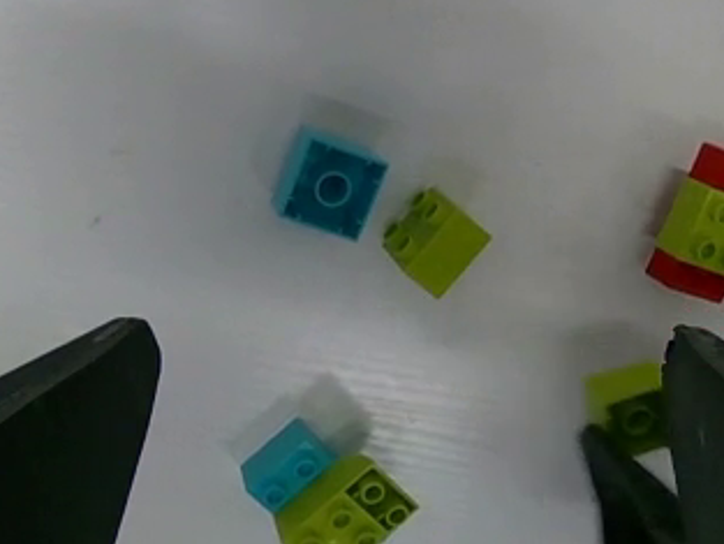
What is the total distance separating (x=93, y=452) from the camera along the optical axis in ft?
0.422

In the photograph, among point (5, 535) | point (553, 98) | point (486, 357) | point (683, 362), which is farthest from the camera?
point (486, 357)

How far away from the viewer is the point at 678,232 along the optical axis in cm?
36.1

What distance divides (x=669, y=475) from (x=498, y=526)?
0.086 meters

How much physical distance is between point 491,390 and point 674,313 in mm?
94

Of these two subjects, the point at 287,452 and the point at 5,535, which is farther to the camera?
the point at 287,452

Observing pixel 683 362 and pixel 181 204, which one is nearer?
pixel 683 362

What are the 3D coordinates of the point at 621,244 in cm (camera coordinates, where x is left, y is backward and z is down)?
(-11.4, -39.1, -1.2)

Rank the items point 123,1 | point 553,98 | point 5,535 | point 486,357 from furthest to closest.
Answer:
1. point 486,357
2. point 553,98
3. point 123,1
4. point 5,535

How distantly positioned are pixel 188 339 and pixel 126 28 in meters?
0.118

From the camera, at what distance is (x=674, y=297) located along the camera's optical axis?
16.09 inches

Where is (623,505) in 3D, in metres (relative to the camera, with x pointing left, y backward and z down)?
(-0.097, -0.332, 0.086)

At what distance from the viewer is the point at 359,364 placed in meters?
0.379

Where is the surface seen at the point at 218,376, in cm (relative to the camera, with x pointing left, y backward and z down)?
(5.6, -36.5, 4.1)

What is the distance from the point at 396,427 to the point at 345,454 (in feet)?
0.081

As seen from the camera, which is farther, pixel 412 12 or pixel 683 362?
pixel 412 12

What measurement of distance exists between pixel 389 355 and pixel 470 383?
0.135 ft

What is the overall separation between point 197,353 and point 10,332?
67 mm

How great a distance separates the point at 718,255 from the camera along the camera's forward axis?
0.361 meters

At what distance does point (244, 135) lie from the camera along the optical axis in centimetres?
33.4

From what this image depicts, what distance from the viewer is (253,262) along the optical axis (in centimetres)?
35.2

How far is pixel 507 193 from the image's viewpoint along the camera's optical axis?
14.53 inches

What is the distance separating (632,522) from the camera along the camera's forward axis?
326 mm
